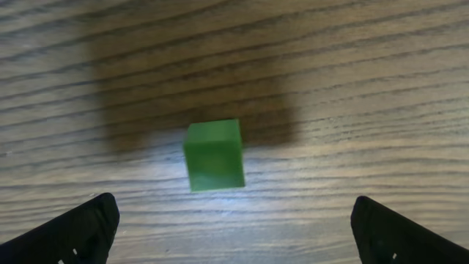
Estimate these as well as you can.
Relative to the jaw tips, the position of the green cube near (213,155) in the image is higher.
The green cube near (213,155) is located 2.5cm from the end effector's fingertips.
